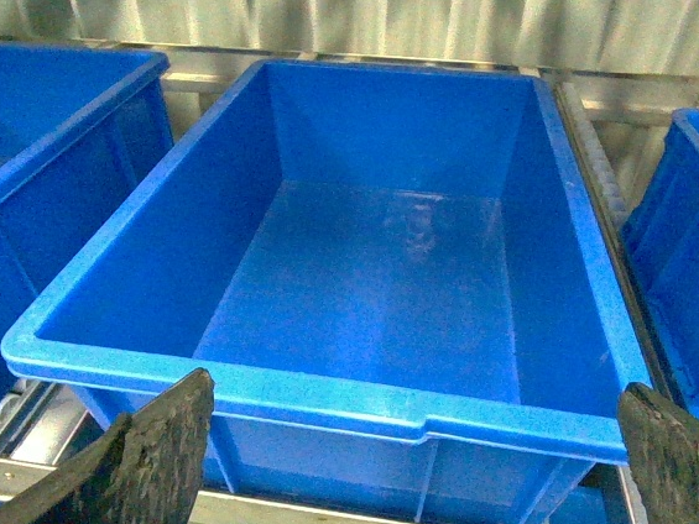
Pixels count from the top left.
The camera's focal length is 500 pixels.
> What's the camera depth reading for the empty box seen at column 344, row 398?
~23.7 centimeters
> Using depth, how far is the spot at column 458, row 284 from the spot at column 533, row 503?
~29.8 centimeters
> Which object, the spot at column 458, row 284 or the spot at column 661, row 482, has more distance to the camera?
the spot at column 458, row 284
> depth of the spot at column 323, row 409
~23.3 centimeters
